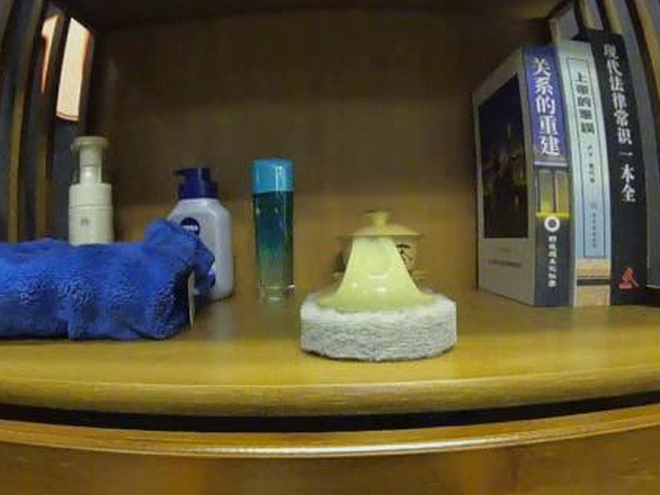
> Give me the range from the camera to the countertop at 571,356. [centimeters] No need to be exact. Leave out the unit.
22
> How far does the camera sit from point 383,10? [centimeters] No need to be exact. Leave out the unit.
57
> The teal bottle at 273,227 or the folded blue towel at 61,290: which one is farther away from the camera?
teal bottle
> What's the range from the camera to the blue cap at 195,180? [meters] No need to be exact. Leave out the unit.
0.50
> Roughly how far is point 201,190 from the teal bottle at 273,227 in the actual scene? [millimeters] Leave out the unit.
85
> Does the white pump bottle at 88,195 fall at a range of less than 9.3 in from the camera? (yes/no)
no
